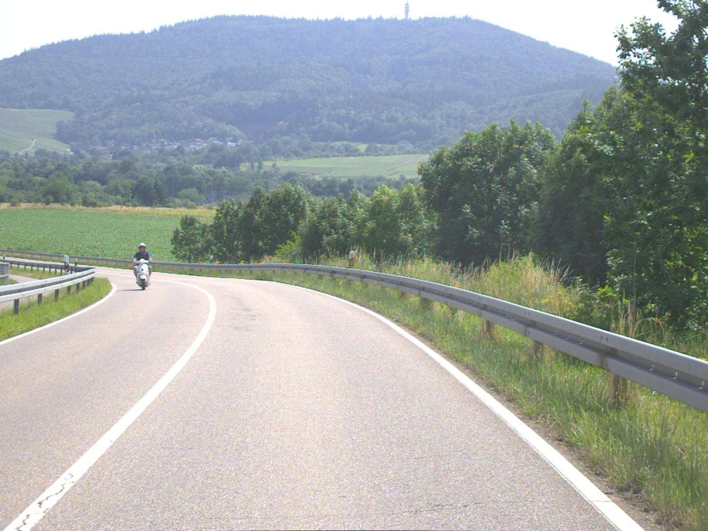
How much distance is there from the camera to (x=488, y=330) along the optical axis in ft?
65.9

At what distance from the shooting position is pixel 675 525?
787cm

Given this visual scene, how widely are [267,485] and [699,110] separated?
11034 mm

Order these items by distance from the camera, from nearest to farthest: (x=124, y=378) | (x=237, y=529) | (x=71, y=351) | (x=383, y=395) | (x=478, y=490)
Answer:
(x=237, y=529), (x=478, y=490), (x=383, y=395), (x=124, y=378), (x=71, y=351)

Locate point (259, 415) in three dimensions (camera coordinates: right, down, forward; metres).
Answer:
(-0.81, 1.27, 12.94)

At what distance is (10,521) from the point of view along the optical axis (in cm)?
803

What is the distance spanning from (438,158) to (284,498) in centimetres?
4133

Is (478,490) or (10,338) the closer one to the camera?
(478,490)

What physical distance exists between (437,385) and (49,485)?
658 cm

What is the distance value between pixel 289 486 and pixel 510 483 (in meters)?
1.34

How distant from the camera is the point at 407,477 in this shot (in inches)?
373

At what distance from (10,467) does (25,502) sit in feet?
4.58

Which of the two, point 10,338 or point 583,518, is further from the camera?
point 10,338

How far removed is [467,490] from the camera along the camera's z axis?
8967mm

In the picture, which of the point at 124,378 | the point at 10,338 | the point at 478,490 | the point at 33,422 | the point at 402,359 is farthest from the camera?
the point at 10,338

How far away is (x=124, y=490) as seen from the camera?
9.00 metres

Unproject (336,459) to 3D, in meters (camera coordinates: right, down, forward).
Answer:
(-0.12, 1.30, 10.29)

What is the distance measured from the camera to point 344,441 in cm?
1119

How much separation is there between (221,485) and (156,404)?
4.77 metres

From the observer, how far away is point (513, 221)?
46.6 meters

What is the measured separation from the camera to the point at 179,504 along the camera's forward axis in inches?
337

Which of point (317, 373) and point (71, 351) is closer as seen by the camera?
point (317, 373)

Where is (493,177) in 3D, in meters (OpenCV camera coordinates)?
(4.36, -2.74, 47.36)
